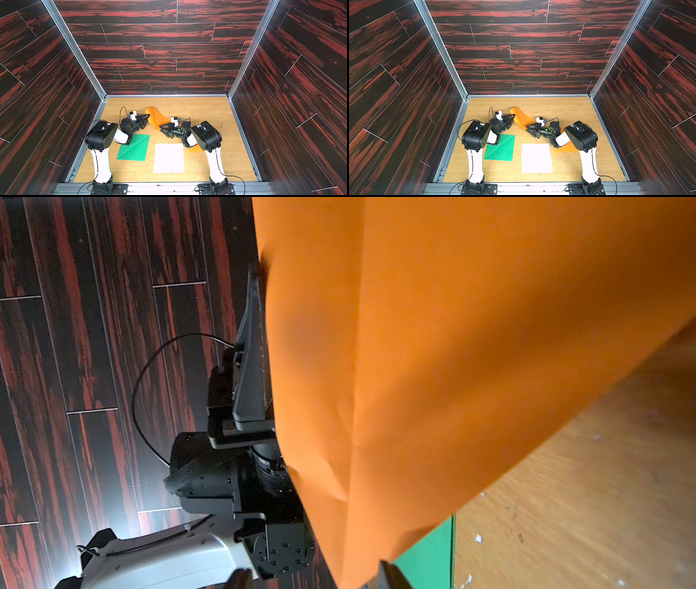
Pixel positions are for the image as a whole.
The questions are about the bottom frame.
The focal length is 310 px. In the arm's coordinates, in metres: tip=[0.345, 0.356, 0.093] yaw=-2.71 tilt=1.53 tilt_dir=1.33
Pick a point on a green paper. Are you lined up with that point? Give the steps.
Green paper: pixel (431, 573)
Spot straight below the gripper: (582, 565)
Offset right in the picture ≈ 0.038 m (as if seen from straight overhead; perspective puts the point's pixel left of the landing spot)
Offset up in the picture ≈ -0.134 m
Picture right, in the arm's axes = (cos(yaw), sin(yaw)) = (cos(-2.71), sin(-2.71)) = (-0.908, -0.418)
Picture up, in the arm's axes = (-sin(yaw), cos(yaw)) = (0.418, -0.908)
Move = offset right · picture right + offset up · picture up = 0.038 · (-0.908, -0.418) + (-0.134) · (0.418, -0.908) = (-0.091, 0.106) m
New position = tip + move = (0.345, 0.356) + (-0.091, 0.106) = (0.254, 0.462) m
Length of the move = √((-0.091)² + 0.106²) = 0.140 m
Lined up (within 0.02 m)? 0.140 ≥ 0.02, so no
